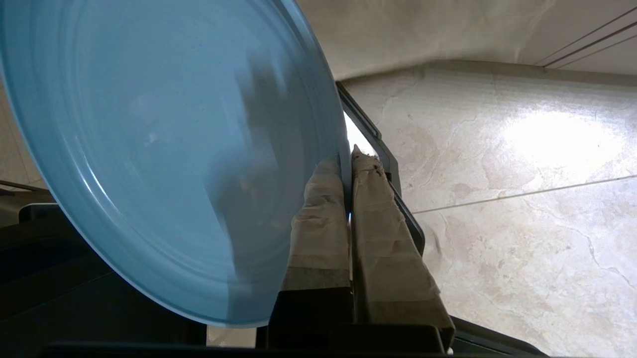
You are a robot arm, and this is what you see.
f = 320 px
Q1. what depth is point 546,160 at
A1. around 55.3cm

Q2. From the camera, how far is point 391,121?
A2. around 64.4cm

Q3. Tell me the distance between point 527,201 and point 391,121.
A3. around 28.9cm

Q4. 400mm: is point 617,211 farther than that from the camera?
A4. yep

